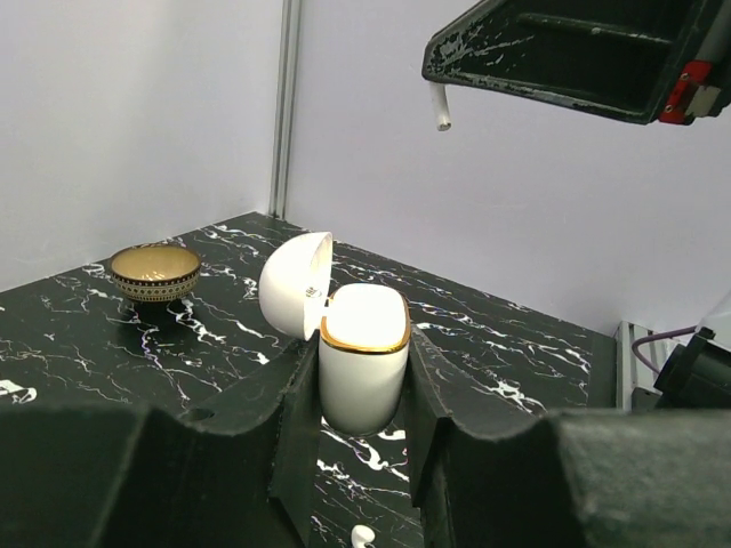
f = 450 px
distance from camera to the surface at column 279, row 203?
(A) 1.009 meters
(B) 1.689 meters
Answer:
(A) 1.009 meters
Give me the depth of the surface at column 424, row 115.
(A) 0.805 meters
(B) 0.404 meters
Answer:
(A) 0.805 meters
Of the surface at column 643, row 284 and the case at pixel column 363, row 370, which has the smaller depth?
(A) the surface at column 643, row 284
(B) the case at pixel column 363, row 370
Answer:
(B) the case at pixel column 363, row 370
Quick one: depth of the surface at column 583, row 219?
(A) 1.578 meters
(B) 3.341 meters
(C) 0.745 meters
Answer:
(C) 0.745 meters
